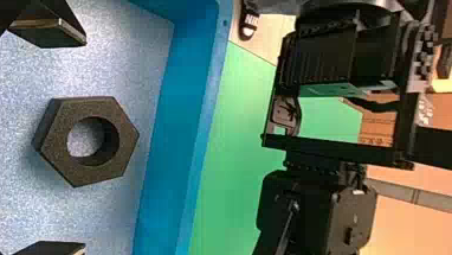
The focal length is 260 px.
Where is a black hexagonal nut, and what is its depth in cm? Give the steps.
Location: (88, 170)
Endpoints: (86, 97), (86, 184)
Apparent size = 184 - 97 = 87 px
True size ≈ 9.2 cm
Depth = focal length × true size / apparent size = 260 × 9.2 / 87 = 27.5 cm
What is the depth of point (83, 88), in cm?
28.3
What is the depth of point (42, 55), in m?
0.25
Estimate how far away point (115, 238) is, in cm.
33.9
